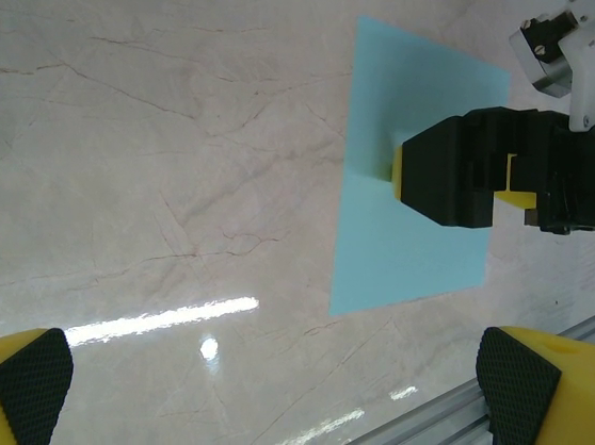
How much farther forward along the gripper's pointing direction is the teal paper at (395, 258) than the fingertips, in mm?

181 mm

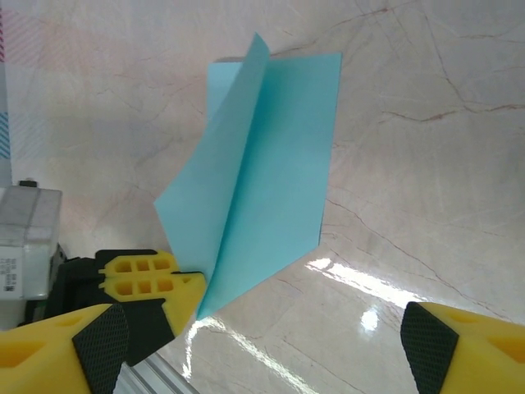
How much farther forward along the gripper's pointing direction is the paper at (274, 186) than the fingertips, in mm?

108 mm

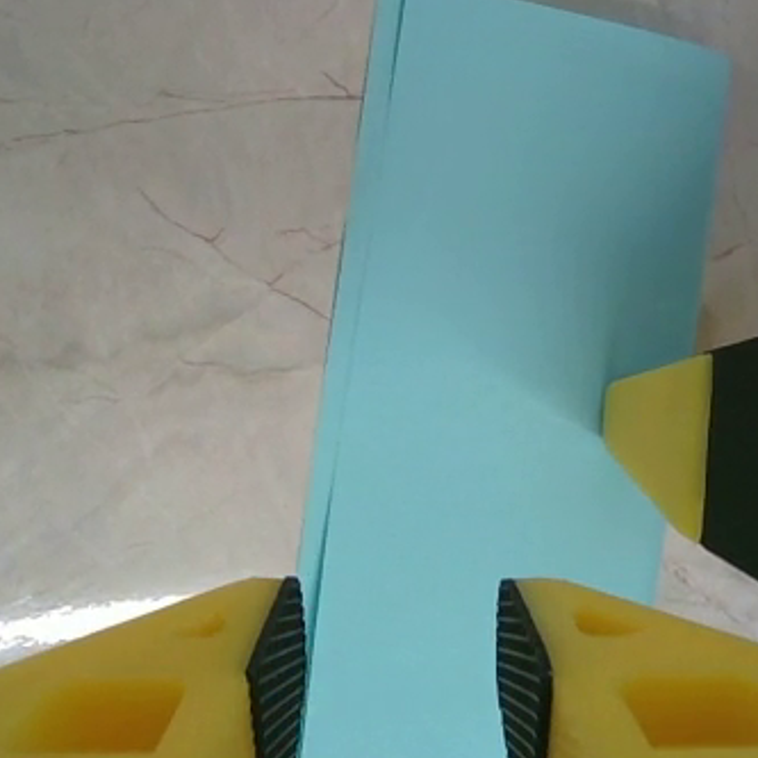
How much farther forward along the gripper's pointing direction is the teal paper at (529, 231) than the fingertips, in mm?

118 mm

